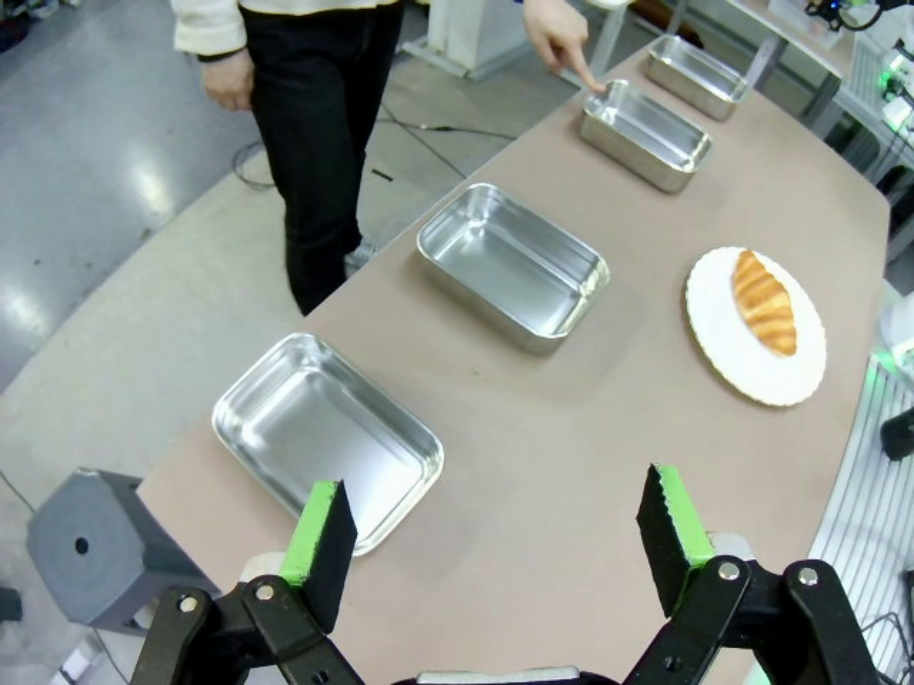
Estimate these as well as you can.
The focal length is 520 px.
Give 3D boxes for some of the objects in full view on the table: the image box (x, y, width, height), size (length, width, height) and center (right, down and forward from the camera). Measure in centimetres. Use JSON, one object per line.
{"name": "metal tray", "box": [213, 334, 230, 221], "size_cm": [18.7, 13.1, 4.9], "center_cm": [-11.6, 9.1, 44.6]}
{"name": "metal tray", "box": [417, 184, 193, 168], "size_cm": [18.6, 14.0, 5.0], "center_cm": [5.4, -7.8, 54.6]}

